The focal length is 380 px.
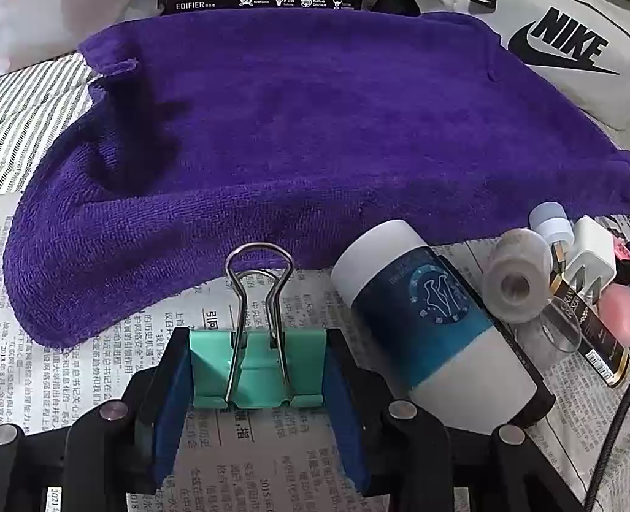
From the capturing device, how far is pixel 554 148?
24.3cm

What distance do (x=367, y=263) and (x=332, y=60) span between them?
210 mm

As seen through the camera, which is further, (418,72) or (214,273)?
(418,72)

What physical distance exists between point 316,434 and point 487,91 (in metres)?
0.297

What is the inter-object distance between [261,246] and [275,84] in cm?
14.7

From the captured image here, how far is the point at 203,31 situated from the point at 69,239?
8.19 inches

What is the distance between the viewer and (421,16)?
309 mm

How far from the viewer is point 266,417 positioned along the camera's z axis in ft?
0.368

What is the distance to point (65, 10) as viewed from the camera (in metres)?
0.207

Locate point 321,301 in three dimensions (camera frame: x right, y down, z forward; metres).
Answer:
(0.002, 0.017, 0.142)

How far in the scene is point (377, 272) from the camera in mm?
115

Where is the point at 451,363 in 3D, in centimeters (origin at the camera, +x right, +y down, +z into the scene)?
(3.9, 3.0, 9.8)

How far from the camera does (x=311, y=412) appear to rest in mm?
115

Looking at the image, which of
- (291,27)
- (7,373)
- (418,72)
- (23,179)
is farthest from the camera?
(418,72)

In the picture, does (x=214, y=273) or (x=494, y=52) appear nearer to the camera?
(x=214, y=273)

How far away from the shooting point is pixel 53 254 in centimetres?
9.8

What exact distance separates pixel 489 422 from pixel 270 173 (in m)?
0.138

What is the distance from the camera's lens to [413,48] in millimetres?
290

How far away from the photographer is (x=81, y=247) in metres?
0.101

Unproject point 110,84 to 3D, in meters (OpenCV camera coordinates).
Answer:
(-0.090, -0.077, 0.138)

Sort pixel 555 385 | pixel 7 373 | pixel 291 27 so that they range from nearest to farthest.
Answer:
pixel 7 373
pixel 555 385
pixel 291 27

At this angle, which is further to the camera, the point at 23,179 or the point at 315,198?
the point at 23,179

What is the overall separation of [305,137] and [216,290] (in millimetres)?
100
